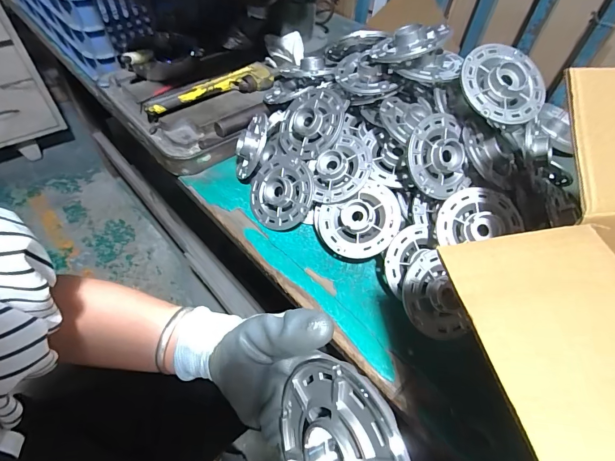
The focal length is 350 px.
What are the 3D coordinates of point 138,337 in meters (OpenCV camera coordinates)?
(-0.142, 0.090, 0.296)

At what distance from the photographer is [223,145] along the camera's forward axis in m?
0.604

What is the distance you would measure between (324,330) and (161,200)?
3.649 ft

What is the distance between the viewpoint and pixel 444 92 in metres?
0.491

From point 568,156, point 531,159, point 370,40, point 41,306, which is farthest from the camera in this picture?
point 568,156

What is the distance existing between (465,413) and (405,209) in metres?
0.260

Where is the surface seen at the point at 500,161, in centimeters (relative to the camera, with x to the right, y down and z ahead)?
(25.8, -9.2, 47.1)

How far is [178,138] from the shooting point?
1.955 ft

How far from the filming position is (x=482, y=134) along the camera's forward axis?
47.9 cm

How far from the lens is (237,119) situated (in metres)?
0.607

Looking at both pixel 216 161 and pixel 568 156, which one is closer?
pixel 216 161

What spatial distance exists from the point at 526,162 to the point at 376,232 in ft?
0.724

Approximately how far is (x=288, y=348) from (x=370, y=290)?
0.917 ft

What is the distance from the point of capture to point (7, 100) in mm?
1332

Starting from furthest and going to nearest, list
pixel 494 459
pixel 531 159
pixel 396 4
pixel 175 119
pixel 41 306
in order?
pixel 396 4
pixel 175 119
pixel 531 159
pixel 494 459
pixel 41 306

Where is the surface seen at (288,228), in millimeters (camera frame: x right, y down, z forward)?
(-28, -3, 520)

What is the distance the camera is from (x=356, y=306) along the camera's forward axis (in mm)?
462

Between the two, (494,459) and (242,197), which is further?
(242,197)

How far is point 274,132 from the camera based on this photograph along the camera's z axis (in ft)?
1.955

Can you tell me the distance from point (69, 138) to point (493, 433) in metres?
1.978

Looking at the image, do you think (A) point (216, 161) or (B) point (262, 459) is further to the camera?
(B) point (262, 459)

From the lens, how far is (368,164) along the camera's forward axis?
1.625ft

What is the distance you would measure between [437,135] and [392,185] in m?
0.087
